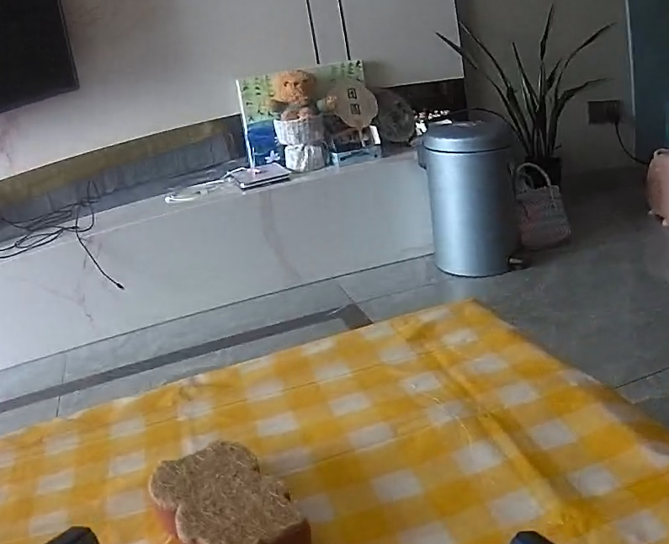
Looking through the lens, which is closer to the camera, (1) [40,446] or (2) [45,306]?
(1) [40,446]

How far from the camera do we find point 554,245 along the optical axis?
5.920 feet

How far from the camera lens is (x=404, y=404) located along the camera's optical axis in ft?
1.577

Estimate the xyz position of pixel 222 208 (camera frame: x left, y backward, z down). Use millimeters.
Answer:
(292, -1649, -172)

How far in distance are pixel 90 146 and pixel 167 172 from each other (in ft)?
0.814

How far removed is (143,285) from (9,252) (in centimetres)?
38.8

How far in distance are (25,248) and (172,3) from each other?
0.799 metres

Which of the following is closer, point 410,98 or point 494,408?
point 494,408

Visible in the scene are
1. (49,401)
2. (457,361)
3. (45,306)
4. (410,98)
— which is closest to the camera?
(457,361)

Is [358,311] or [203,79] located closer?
[358,311]

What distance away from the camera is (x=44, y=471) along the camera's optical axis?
46.2cm

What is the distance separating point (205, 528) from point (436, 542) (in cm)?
13.8

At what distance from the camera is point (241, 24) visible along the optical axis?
5.707 ft

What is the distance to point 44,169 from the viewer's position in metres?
1.712

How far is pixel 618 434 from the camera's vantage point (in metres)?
0.409

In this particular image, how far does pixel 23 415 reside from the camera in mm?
1336

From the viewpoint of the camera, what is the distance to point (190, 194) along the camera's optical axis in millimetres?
1733

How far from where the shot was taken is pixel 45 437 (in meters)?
0.509

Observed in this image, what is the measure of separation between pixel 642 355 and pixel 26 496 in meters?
1.193

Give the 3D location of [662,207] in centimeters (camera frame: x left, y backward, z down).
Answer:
(-109.5, -191.7, -25.5)

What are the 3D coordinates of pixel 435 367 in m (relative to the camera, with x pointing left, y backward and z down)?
(-0.086, -0.529, 0.080)

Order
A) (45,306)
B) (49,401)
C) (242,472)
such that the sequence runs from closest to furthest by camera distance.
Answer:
(242,472) < (49,401) < (45,306)

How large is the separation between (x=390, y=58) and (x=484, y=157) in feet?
1.771
